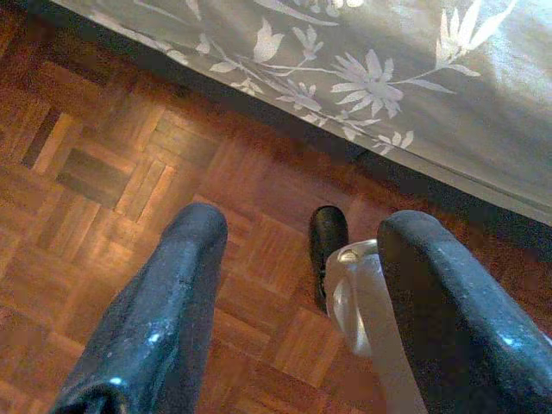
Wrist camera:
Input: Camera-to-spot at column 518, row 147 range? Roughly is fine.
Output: 328 mm
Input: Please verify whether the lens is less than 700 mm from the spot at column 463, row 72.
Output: Yes
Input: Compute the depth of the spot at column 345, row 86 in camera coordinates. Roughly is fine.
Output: 367 mm
